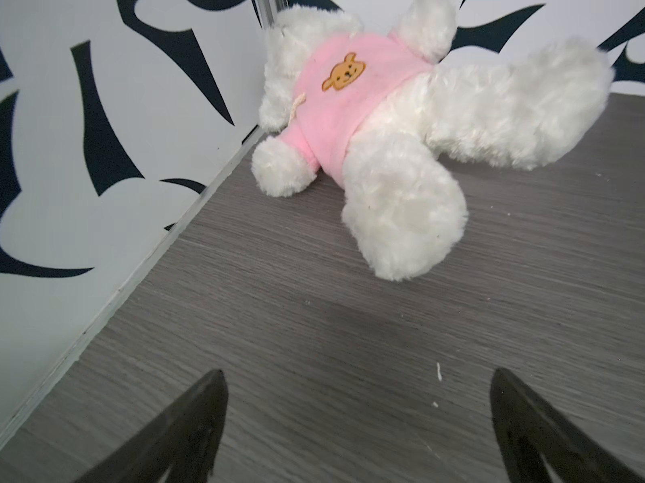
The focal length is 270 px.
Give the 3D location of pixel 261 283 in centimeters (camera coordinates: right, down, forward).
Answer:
(-4.7, 3.1, 22.0)

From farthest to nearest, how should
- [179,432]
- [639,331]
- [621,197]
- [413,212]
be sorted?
[621,197] → [639,331] → [413,212] → [179,432]

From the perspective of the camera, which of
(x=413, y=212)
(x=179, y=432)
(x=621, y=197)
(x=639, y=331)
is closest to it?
(x=179, y=432)

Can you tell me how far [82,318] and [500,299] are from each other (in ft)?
1.182

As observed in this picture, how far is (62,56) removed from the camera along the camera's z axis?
0.723 ft

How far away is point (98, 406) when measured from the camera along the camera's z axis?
0.625 ft

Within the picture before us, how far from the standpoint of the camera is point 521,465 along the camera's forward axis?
75 mm

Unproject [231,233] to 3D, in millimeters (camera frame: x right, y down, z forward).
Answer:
(-82, -8, 259)

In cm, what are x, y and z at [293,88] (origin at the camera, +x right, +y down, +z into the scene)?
(-2.6, -13.8, 25.8)

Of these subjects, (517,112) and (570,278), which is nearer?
(517,112)

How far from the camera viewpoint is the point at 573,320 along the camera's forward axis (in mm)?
163

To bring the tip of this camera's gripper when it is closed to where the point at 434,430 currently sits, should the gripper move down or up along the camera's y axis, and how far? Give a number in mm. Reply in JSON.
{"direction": "down", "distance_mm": 52}

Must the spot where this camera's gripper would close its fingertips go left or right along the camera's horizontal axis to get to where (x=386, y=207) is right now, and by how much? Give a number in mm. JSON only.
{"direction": "right", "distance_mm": 21}

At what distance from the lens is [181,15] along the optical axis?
0.280 m

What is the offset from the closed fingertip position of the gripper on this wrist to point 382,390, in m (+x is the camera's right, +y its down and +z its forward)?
(0.026, 0.037, 0.067)

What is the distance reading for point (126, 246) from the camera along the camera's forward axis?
299 mm

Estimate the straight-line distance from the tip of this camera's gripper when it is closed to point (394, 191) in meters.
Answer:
0.082

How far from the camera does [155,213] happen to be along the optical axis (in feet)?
1.041

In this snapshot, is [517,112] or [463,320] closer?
[517,112]

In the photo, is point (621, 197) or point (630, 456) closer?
point (630, 456)

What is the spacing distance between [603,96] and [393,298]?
0.161 metres

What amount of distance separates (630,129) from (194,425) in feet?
1.470

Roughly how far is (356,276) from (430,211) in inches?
3.85

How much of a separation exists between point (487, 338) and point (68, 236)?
342mm

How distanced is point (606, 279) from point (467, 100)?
160 mm

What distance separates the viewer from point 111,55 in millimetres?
245

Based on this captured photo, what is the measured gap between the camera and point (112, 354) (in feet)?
0.690
